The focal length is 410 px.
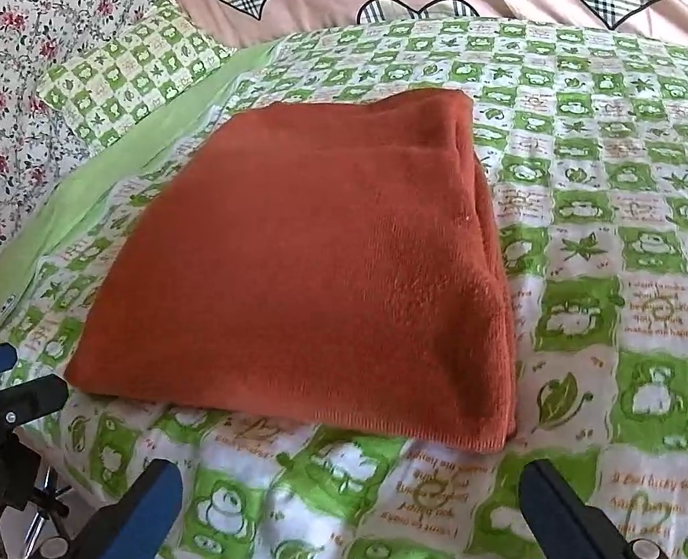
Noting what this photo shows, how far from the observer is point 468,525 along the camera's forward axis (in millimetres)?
118

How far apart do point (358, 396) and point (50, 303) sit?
318 millimetres

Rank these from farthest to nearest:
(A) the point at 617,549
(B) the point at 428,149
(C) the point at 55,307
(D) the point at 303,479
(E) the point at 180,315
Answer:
(C) the point at 55,307, (B) the point at 428,149, (E) the point at 180,315, (D) the point at 303,479, (A) the point at 617,549

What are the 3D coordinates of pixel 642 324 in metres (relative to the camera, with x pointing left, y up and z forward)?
(-0.132, -0.015, 0.145)

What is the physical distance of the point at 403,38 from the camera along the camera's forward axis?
20.51 inches

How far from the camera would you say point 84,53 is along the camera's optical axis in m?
0.596

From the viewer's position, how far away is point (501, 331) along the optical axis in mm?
144

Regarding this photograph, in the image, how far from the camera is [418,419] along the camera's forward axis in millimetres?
141

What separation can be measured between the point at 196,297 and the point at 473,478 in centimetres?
15.7

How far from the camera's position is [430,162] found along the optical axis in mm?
226

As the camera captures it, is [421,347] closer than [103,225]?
Yes

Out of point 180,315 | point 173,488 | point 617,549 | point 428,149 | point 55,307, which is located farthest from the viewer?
point 55,307

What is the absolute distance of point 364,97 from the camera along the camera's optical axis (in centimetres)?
43.0

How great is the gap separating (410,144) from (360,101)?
208 mm

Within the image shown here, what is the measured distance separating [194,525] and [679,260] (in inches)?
10.85

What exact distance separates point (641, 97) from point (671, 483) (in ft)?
1.320

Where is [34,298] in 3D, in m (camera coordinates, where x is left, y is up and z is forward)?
(0.301, -0.005, 0.315)

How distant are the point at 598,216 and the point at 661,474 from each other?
6.64 inches

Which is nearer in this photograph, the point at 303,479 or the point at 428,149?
the point at 303,479

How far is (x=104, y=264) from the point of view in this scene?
32.6 cm

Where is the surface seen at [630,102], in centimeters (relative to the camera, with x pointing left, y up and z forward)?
(-29.3, 20.0, 32.0)

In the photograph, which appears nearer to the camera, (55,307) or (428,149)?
(428,149)

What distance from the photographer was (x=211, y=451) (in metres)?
0.162
